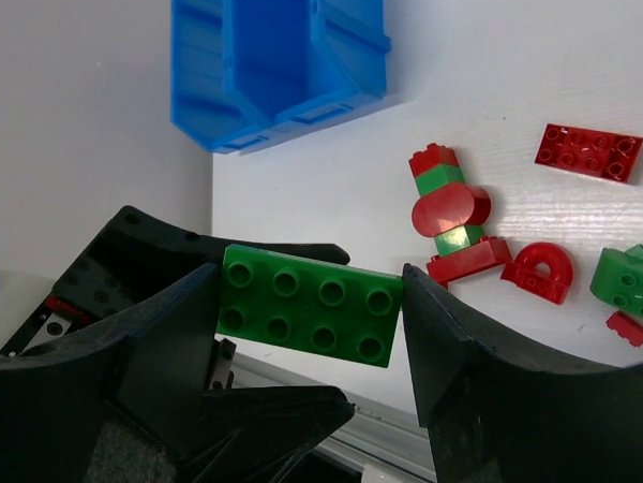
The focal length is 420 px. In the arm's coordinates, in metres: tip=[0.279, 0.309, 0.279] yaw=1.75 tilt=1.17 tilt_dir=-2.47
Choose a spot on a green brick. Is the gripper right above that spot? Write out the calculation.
Green brick: at (330, 310)
Where the gripper would land: (309, 276)
Error right in the image ≈ 0.008 m
Error up in the image ≈ -0.012 m
Image right, in the arm's axes = (cos(yaw), sin(yaw)) = (cos(1.75), sin(1.75)) = (-0.178, 0.984)
Image up, in the arm's axes = (-sin(yaw), cos(yaw)) = (-0.984, -0.178)
Move = error right × image right + error up × image up = 0.008 × (-0.178, 0.984) + (-0.012) × (-0.984, -0.178) = (0.010, 0.010) m
Target = tip + move = (0.279, 0.309) + (0.010, 0.010) = (0.289, 0.319) m
Distance to move = √(0.010² + 0.010²) = 0.014 m
Lined up (within 0.02 m)? 0.014 < 0.02, so yes
